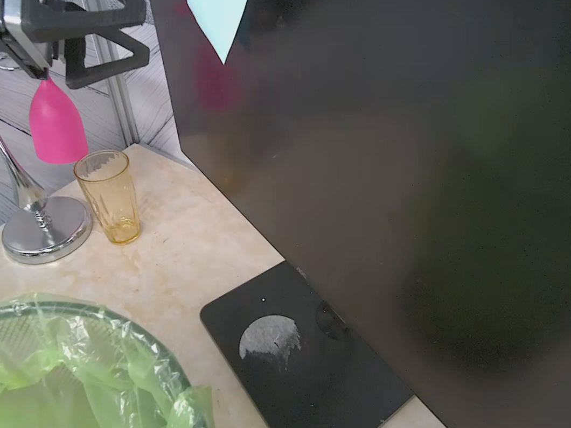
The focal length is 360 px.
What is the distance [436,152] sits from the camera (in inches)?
7.64

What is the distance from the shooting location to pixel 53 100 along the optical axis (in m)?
0.51

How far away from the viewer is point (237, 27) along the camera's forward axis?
26.8 centimetres

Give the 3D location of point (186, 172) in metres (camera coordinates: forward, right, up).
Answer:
(0.728, -0.207, 0.077)

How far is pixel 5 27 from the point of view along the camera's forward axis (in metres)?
0.22

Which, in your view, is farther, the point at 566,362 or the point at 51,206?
the point at 51,206

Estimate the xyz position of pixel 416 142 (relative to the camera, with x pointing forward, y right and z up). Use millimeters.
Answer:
(200, 68, 35)

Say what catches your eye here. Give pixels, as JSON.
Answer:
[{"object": "pink glass", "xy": [54, 125]}]

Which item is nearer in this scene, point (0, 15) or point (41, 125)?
point (0, 15)

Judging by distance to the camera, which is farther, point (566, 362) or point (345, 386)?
point (345, 386)

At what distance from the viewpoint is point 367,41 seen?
198 mm

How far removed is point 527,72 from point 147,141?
763 millimetres

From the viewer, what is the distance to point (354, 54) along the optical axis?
0.21m

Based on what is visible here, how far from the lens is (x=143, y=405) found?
235 millimetres

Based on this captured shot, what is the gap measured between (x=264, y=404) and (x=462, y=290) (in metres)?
0.29

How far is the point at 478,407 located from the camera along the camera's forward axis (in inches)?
9.49

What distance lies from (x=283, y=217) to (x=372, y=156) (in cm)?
12.6

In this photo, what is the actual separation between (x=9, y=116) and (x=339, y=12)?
593 mm
